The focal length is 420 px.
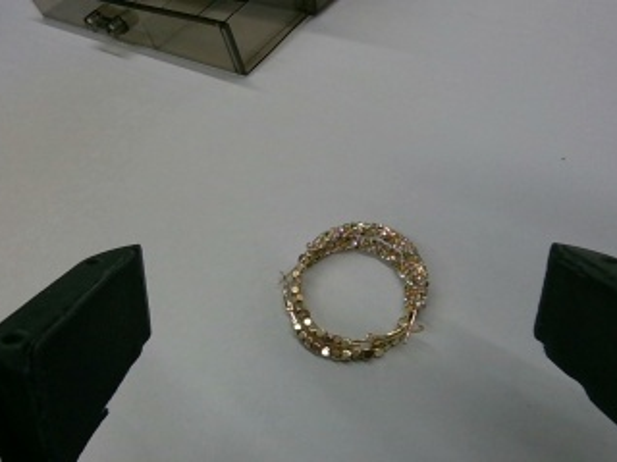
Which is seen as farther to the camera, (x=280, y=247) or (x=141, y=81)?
(x=141, y=81)

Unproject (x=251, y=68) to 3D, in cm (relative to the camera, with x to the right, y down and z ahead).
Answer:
(-3.1, -9.0, 23.0)

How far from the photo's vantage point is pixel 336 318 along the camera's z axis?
137mm

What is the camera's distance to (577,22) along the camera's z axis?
0.683ft

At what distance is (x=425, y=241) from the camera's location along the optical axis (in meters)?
0.148

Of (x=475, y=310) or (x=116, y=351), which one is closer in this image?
(x=116, y=351)

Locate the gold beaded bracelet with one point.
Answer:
[355, 291]

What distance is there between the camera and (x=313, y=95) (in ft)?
0.687

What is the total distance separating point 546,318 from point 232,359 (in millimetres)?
91

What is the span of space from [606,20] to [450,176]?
0.128 metres

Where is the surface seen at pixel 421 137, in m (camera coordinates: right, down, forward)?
(0.048, -0.040, 0.179)

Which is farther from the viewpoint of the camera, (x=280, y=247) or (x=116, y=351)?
(x=280, y=247)

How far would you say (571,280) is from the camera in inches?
3.08

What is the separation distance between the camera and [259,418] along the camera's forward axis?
12.2cm

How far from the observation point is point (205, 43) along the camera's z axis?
8.94 inches

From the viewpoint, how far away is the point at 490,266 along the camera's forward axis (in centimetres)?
13.8

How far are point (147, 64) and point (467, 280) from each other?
22.7 cm

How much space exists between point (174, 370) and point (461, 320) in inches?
3.64
